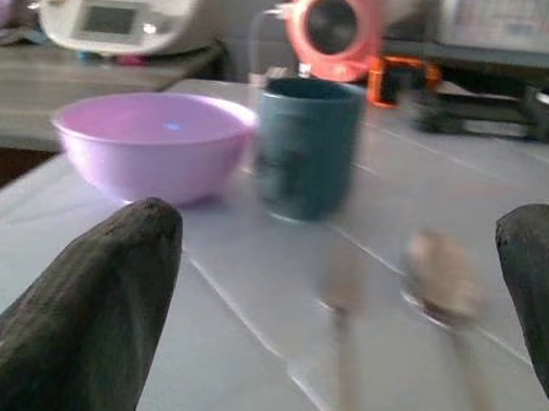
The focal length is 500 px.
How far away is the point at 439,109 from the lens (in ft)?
1.952

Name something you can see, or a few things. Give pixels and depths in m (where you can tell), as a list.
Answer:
- bowl [155, 138]
- cutlery [436, 272]: 0.290 m
- cup [307, 142]: 0.326 m

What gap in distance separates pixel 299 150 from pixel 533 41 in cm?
58.8

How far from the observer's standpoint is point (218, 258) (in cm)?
31.8

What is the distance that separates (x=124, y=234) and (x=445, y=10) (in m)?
0.772

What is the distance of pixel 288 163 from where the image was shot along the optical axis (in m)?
0.334

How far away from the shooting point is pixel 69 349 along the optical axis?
2.44 inches

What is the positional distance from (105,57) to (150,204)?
86.6 cm

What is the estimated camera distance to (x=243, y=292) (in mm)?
286

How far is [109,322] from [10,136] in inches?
21.30

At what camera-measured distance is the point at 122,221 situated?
0.284 ft

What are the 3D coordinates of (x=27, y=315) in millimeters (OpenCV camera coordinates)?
(-30, 14, 64)

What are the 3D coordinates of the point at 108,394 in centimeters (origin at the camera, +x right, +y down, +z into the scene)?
(-2.3, 2.6, 7.1)

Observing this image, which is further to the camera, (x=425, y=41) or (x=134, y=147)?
(x=425, y=41)

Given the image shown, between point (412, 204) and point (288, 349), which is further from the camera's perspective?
point (412, 204)

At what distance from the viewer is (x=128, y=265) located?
0.077m

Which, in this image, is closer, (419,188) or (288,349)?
(288,349)

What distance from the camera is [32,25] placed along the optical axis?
105.8 centimetres
